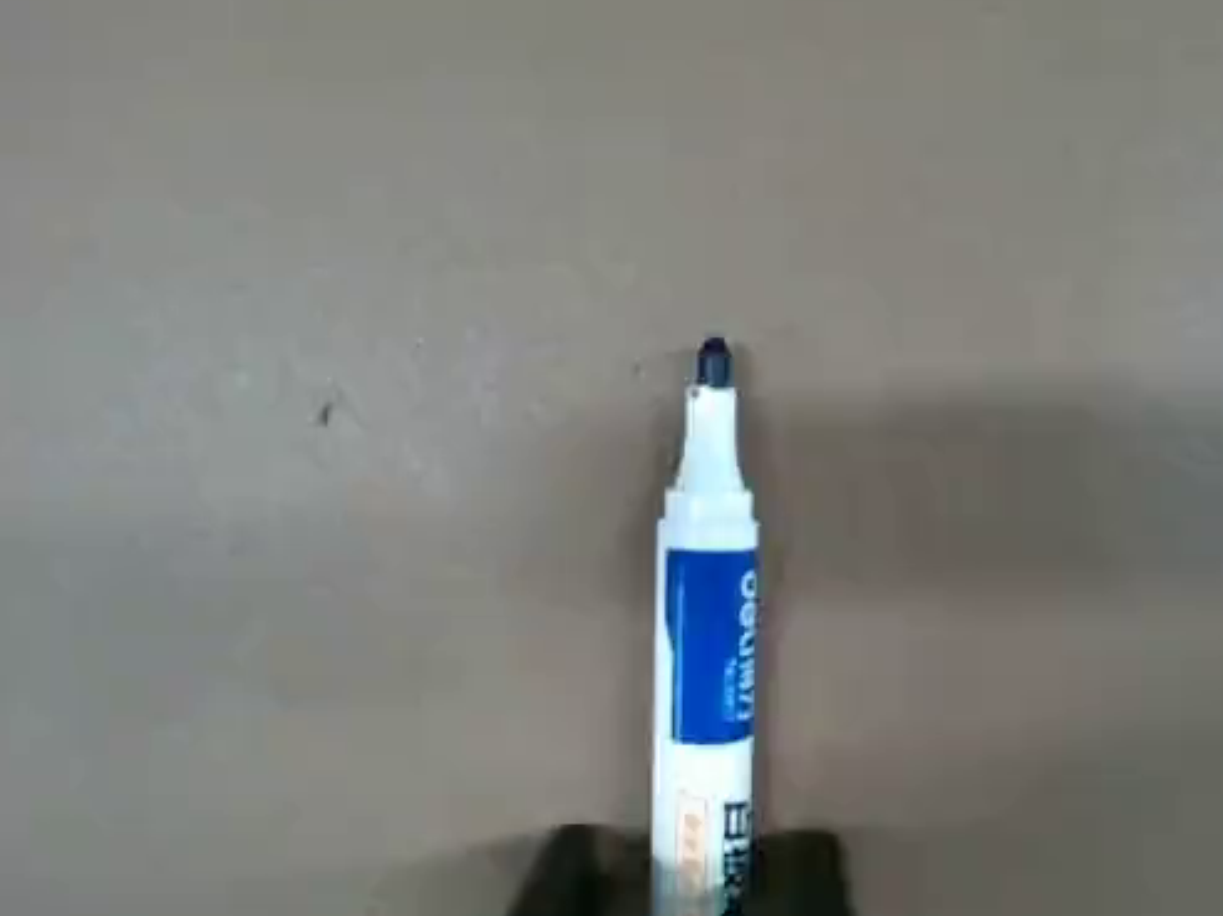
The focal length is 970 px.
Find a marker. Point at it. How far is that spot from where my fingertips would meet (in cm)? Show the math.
Where the fingertips would meet: pixel (697, 882), depth ≈ 15.6 cm
Marker: pixel (708, 532), depth ≈ 13.3 cm
Ahead = object depth - fingertip depth = 13.3 - 15.6 = -2.3 cm
Right of the fingertips ≈ 0.3 cm
Down from the fingertips ≈ -5.6 cm
Total distance = √(ahead² + right² + down²) = √((-2.3)² + 0.3² + (-5.6)²) = 6.1 cm
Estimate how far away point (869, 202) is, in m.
0.143
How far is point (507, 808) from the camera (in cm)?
15.4
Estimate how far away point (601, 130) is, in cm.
14.2
